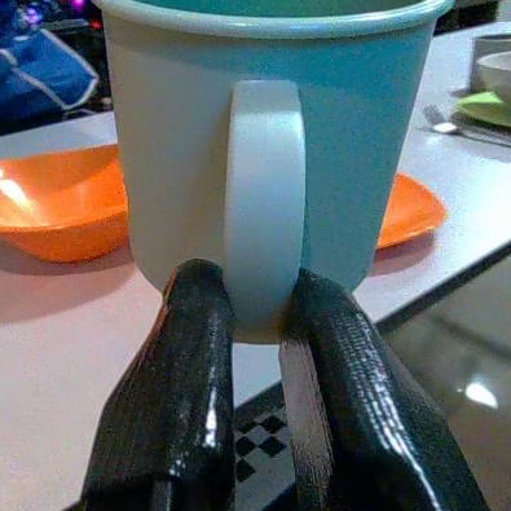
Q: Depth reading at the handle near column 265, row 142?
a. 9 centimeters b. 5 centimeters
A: a
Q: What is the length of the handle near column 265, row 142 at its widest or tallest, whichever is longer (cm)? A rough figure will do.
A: 5 centimeters.
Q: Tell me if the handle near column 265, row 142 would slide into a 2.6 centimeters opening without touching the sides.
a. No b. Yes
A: b
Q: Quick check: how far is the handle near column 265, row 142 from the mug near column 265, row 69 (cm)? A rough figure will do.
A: 2 centimeters.
